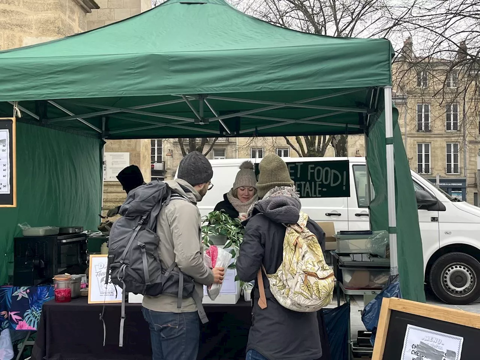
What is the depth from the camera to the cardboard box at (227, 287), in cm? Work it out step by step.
Edges: (203, 288), (240, 288)
True size across the line of sight ≈ 27.6 cm
Size in pixels = 240 - 203 = 37 px
Focal length ≈ 480 px
Distance from the camera = focal length * true size / size in pixels = 480 * 27.6 / 37 = 358.1 cm
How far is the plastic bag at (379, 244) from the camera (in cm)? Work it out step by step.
Edges: (382, 230), (382, 258)
True size across the line of sight ≈ 23.3 cm
Size in pixels = 258 - 230 = 28 px
Distance from the camera = focal length * true size / size in pixels = 480 * 23.3 / 28 = 399.4 cm
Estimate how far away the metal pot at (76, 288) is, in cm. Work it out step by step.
Edges: (76, 274), (75, 298)
True size across the line of sight ≈ 18.8 cm
Size in pixels = sqrt((76 - 75)^2 + (298 - 274)^2) = 24 px
Distance from the camera = focal length * true size / size in pixels = 480 * 18.8 / 24 = 376.0 cm
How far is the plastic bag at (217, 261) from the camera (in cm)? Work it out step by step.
Edges: (226, 250), (209, 298)
True size across the line of sight ≈ 33.3 cm
Size in pixels = sqrt((226 - 209)^2 + (298 - 250)^2) = 51 px
Distance from the camera = focal length * true size / size in pixels = 480 * 33.3 / 51 = 313.4 cm
